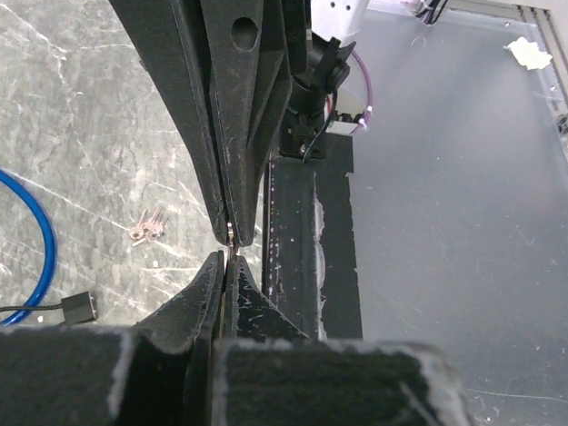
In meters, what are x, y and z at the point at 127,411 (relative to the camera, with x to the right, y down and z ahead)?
(-0.014, 0.018, 0.034)

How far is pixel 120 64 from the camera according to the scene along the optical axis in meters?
0.593

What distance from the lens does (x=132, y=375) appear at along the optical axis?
35mm

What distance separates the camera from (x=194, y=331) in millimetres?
77

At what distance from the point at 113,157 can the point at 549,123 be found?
73.4cm

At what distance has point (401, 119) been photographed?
66.0 centimetres

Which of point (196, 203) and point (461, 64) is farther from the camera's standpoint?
point (461, 64)

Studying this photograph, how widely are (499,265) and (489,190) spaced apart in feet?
0.405

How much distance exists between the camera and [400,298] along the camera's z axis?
52.6cm

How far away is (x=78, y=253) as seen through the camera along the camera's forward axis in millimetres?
460

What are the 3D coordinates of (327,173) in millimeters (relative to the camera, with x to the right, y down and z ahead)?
(62, -58, 583)

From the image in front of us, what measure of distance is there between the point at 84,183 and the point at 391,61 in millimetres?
550

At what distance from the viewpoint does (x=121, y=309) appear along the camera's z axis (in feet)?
1.461

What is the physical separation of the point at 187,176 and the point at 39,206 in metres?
0.193

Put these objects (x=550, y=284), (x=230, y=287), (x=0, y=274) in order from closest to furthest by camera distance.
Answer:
(x=230, y=287) < (x=0, y=274) < (x=550, y=284)

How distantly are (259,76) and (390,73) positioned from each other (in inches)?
24.14

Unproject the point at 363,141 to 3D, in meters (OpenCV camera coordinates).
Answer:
(0.120, -0.111, 0.623)

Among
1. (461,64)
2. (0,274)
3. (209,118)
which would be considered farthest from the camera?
(461,64)

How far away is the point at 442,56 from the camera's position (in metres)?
0.747

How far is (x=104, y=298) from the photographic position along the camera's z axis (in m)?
0.446

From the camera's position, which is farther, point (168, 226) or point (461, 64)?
point (461, 64)

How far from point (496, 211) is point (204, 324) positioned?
2.097 feet
